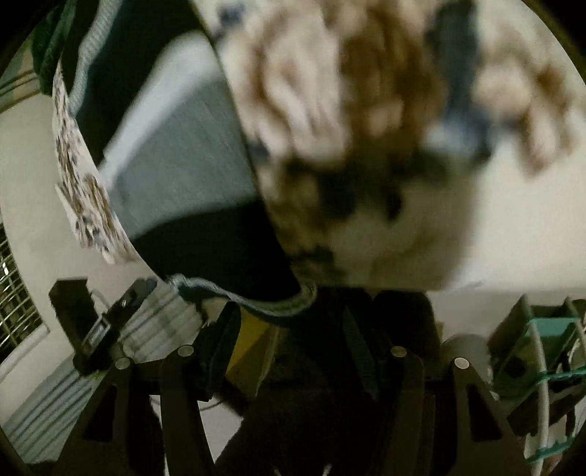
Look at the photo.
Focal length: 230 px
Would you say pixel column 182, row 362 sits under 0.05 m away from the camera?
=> no
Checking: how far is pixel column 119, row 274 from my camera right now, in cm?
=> 107.1
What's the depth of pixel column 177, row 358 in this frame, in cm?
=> 7.4
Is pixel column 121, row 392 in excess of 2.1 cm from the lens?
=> yes
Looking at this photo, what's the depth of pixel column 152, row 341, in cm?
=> 121.3
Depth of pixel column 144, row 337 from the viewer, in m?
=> 1.162
